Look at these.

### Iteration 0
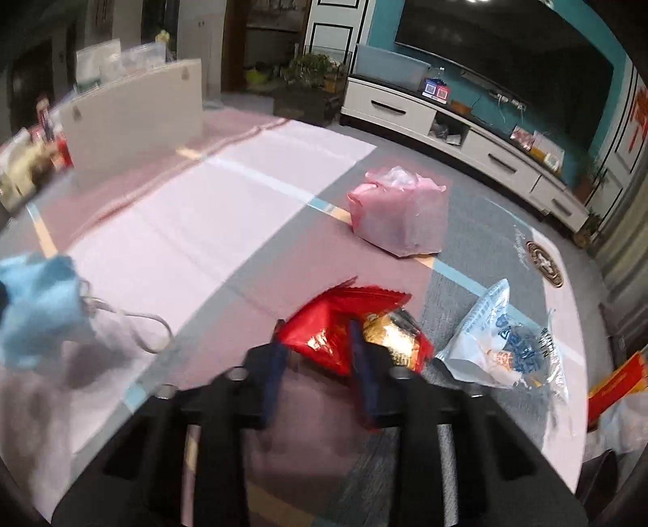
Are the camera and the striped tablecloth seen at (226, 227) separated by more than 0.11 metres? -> Yes.

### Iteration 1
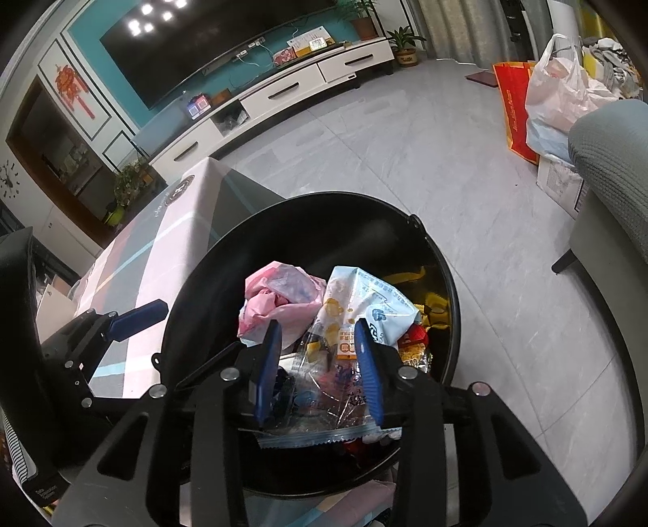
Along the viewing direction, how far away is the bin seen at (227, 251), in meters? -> 0.216 metres.
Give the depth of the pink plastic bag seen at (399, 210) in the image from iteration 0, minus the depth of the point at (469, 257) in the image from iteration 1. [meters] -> -0.361 metres.
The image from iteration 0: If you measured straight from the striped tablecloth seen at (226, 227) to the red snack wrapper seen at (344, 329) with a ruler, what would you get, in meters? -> 0.128 metres.
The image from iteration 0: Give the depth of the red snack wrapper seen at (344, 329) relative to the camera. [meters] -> 0.104 metres.
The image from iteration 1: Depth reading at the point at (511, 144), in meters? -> 0.630 metres.
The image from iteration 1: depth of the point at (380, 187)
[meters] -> 0.791 metres.
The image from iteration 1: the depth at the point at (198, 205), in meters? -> 0.318 metres.
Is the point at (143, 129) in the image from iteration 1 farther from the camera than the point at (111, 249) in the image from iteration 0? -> Yes.
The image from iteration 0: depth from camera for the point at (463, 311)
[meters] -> 0.164 metres.
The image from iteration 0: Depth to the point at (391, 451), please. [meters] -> 0.099 metres.
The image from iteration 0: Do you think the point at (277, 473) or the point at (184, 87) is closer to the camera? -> The point at (277, 473).
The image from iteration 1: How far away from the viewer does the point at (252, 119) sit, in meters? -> 1.496 metres.
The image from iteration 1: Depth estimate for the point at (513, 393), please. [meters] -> 0.324 metres.
